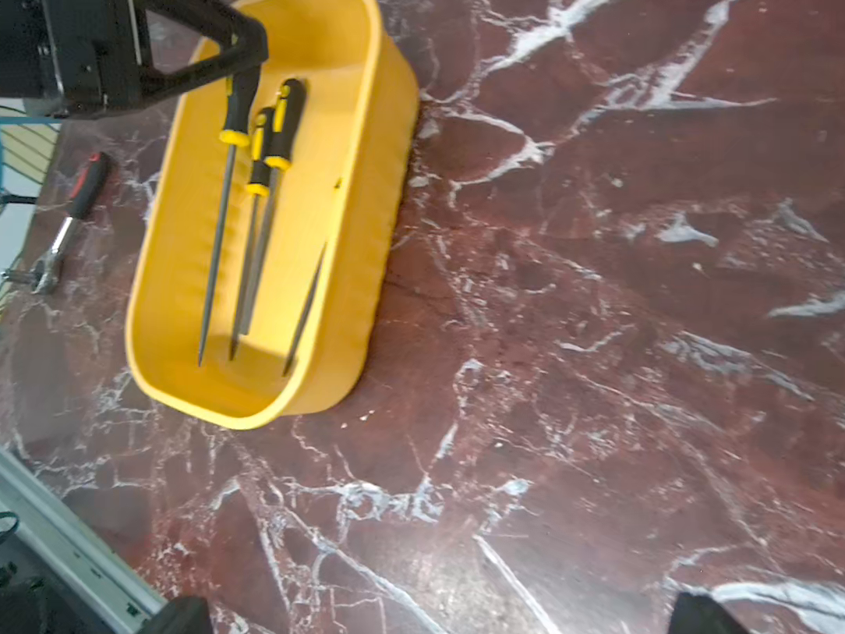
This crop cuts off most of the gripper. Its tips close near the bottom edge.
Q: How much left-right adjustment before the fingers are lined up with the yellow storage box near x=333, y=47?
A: 7.4cm to the left.
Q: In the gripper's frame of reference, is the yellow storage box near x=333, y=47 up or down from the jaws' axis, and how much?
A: 8.4cm up.
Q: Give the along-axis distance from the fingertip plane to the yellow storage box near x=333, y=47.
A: 33.3cm.
